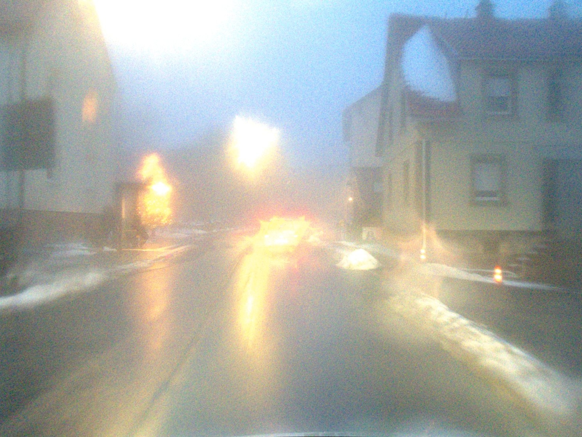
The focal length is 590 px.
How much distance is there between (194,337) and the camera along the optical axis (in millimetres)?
7673

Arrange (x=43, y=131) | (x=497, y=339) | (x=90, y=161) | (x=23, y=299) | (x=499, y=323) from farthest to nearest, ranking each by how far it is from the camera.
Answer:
(x=90, y=161) → (x=43, y=131) → (x=23, y=299) → (x=499, y=323) → (x=497, y=339)

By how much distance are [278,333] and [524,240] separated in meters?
13.9

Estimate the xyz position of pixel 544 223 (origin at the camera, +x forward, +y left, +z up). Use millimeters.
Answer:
(19140, -8423, -174)

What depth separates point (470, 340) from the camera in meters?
6.65

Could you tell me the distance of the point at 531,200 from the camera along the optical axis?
19.2 metres

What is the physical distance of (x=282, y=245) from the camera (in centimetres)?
2483

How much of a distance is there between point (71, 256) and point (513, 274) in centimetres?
1416

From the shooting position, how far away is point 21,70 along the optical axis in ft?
67.6

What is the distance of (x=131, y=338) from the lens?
754 cm

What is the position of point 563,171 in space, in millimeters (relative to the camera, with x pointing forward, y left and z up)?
(17874, -8493, 1385)

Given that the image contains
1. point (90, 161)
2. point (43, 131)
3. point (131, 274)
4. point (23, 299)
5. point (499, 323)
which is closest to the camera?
point (499, 323)

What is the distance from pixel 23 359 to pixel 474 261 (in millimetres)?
15692

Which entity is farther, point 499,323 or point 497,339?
point 499,323

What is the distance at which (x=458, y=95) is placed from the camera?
1937cm

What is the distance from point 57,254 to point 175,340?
14616 millimetres

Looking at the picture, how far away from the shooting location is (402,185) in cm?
2286

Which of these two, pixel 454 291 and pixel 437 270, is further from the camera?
pixel 437 270

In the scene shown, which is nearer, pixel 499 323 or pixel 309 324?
pixel 499 323

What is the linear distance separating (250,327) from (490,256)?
1312 cm

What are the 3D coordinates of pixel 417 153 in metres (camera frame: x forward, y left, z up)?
(19.77, -4.29, 2.10)

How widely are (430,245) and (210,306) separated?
8.96 meters

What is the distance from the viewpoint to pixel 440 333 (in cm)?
746
